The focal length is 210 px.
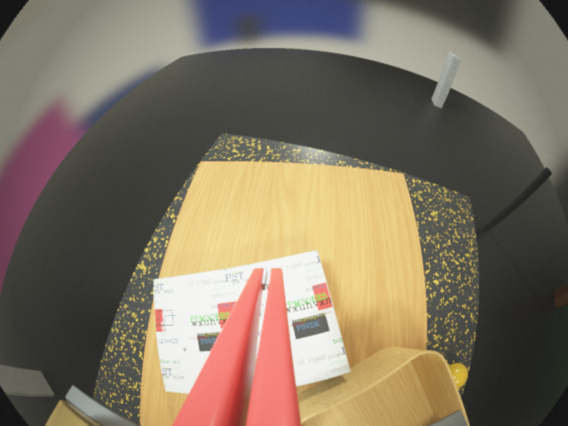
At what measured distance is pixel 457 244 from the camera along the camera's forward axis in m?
0.258

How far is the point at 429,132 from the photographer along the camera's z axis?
1798 mm

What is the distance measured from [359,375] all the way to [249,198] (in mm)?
282

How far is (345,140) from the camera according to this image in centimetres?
170.0

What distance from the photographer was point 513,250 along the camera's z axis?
103.3cm

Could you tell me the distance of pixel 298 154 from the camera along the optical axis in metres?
0.366

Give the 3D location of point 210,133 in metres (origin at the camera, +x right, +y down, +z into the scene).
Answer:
(-0.723, -0.784, 1.851)

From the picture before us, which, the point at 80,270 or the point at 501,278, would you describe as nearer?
the point at 501,278

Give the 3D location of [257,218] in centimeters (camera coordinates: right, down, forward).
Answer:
(-3.8, 0.8, 30.0)

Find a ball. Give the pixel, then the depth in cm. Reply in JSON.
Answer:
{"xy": [454, 370], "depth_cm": 14.0}

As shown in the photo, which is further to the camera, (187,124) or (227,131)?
(187,124)

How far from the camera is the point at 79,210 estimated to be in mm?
1483

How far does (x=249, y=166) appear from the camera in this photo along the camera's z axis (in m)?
0.355

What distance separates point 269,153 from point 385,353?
0.362m

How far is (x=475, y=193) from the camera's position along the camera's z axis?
4.489 ft

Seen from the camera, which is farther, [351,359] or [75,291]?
[75,291]

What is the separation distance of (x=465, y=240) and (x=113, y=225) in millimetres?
2110

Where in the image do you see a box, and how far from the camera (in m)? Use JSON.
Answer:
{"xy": [212, 300], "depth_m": 0.199}

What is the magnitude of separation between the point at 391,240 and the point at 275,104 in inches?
86.28
